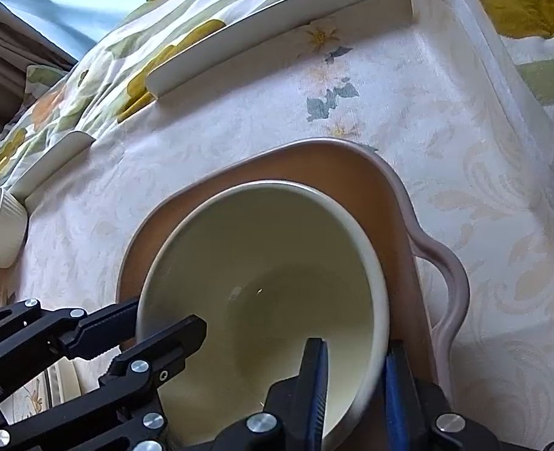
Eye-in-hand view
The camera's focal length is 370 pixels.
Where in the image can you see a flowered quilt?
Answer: (551, 0)
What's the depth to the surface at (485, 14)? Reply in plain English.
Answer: The camera is separated from the surface at (485, 14) by 133 millimeters.
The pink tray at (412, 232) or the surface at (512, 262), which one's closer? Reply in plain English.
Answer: The surface at (512, 262) and the pink tray at (412, 232) differ in depth, and the closer of them is the pink tray at (412, 232).
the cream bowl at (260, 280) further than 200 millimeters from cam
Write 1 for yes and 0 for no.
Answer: 0
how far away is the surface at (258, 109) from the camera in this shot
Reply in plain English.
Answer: Along the camera's viewing axis, the surface at (258, 109) is 268 millimeters out.
